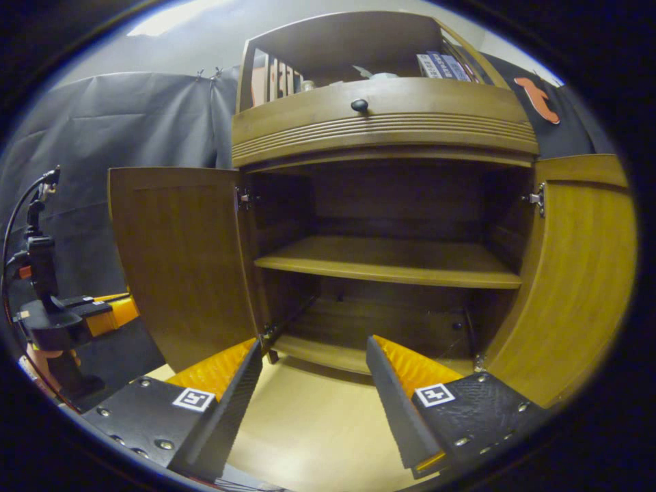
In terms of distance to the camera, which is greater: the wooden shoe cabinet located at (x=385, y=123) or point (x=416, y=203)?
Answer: point (x=416, y=203)
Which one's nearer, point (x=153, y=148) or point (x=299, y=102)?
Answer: point (x=299, y=102)
